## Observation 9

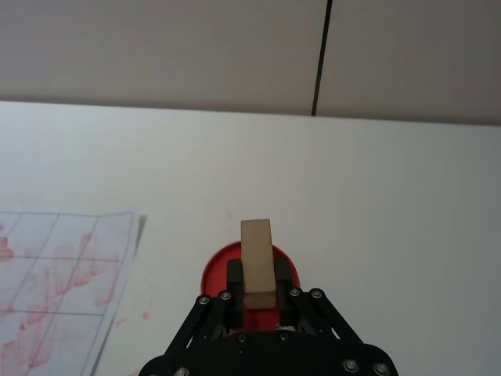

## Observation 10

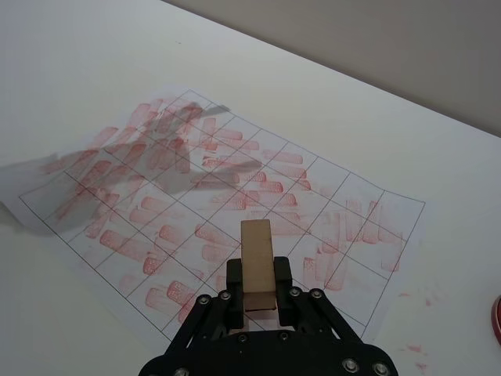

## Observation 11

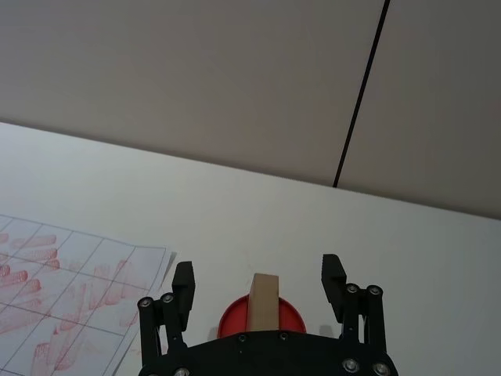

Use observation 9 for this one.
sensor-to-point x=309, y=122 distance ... 12.1in
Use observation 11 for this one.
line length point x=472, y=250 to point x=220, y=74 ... 11.9in
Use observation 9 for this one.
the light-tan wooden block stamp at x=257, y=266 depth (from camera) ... 6.5in
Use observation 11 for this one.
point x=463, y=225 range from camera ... 12.2in
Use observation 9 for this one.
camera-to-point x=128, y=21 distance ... 11.1in
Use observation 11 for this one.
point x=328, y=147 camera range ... 13.4in
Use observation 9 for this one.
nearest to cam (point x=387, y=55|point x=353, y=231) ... point x=353, y=231
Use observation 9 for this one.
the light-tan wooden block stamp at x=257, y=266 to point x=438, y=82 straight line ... 10.1in
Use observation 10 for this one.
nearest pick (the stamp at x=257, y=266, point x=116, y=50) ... the stamp at x=257, y=266
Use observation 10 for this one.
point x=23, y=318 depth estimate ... 8.1in
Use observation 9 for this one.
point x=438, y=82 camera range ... 11.4in
